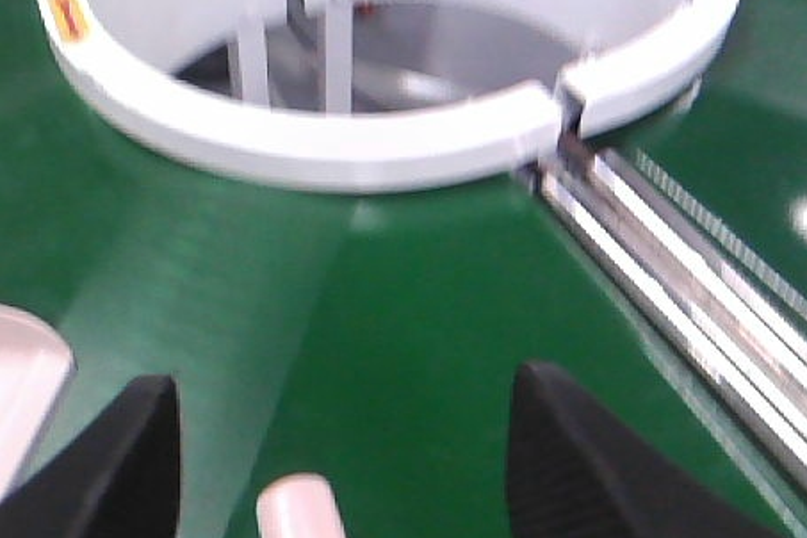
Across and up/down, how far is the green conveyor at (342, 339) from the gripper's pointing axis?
0.6 cm right; 20.5 cm down
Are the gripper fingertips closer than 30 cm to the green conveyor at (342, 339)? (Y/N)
N
